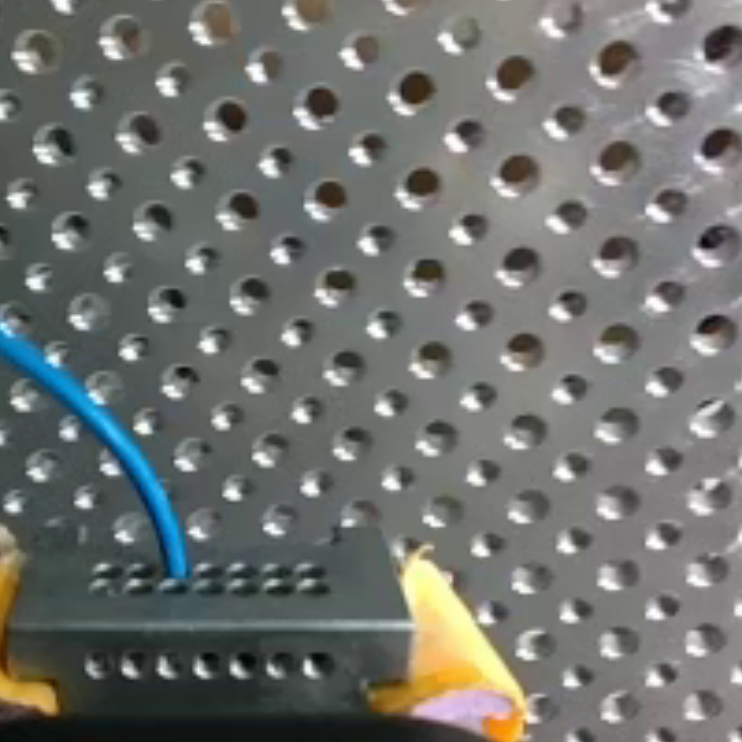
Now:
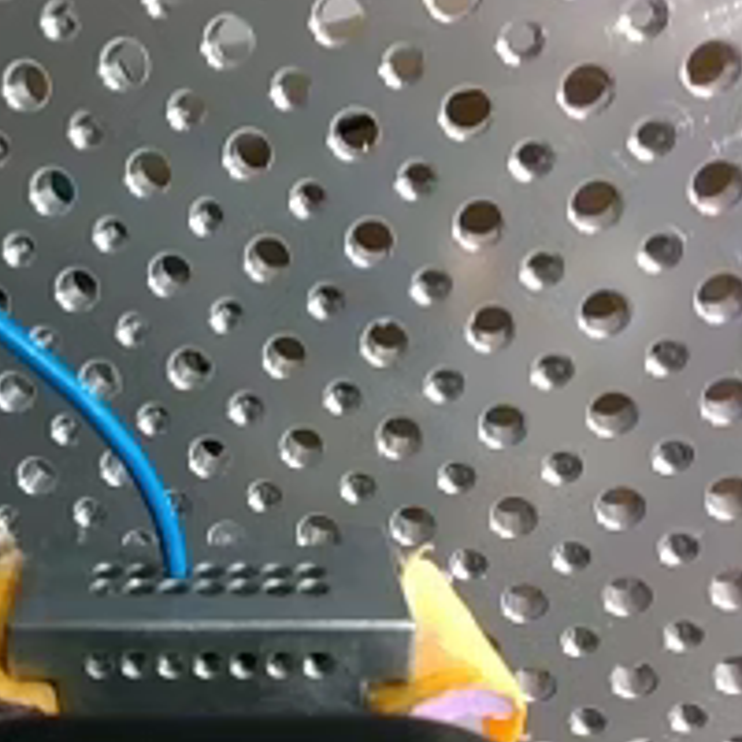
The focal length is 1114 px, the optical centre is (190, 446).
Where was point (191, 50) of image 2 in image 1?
[182, 28]
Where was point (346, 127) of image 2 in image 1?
[313, 102]
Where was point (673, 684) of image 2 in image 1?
[566, 584]
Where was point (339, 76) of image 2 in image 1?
[309, 56]
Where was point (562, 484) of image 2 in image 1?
[480, 412]
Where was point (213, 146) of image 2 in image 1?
[196, 111]
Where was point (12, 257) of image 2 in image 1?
[18, 202]
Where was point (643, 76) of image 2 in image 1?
[558, 70]
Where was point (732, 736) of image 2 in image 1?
[613, 629]
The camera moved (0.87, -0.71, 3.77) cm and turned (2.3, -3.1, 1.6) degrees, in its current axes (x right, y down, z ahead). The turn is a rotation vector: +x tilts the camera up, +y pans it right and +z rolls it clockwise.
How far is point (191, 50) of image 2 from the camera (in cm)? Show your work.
Same point in image 1: (182, 28)
Lens distortion: small
With the camera's turn undone = (182, 28) rotated by (-2.3, 3.1, -1.6) degrees = (231, 78)
Parallax in x = 231 - 191 = 40 px
Pixels from centre = 231 - 190 = 41 px
Depth = (focal length × move right - pixels from centre × move ahead) / parallax = (1114 × 0.87 - 41 × 3.77) / 40 = (969.18 - 154.57) / 40 = 814.61 / 40 = 20.4 cm
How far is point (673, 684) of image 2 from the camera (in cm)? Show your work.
Same point in image 1: (566, 584)
Lens distortion: small
With the camera's turn undone = (566, 584) rotated by (-2.3, 3.1, -1.6) degrees = (641, 621)
Parallax in y = 621 - 684 = -63 px
Pixels from centre = 621 - 446 = 175 px
Depth = (focal length × move down - pixels from centre × move ahead) / parallax = (1114 × (-0.71) - 175 × 3.77) / (-63) = (-790.94 - 659.75) / (-63) = -1450.69 / (-63) = 23.0 cm
